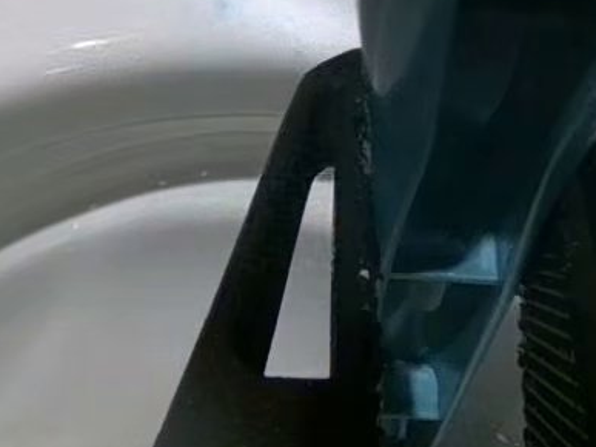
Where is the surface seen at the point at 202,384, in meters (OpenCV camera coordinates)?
(-0.008, 0.013, 0.085)

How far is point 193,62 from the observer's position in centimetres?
20.5

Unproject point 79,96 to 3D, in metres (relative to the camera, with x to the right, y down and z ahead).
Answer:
(-0.046, -0.027, 0.212)

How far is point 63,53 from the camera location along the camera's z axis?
206 millimetres

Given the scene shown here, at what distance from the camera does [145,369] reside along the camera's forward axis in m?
0.298

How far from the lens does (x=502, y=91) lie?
0.070m

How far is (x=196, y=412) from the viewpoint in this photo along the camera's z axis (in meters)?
0.083

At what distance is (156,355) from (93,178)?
0.074 metres

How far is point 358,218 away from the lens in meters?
0.098

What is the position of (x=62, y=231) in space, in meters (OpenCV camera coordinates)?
(-0.060, 0.001, 0.258)

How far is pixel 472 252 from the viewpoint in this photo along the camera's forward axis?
0.092m

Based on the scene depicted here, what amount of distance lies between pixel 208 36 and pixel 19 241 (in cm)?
8.7

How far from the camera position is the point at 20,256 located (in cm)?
26.1

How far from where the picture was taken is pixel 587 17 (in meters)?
0.064

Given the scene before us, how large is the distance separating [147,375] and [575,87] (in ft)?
0.804
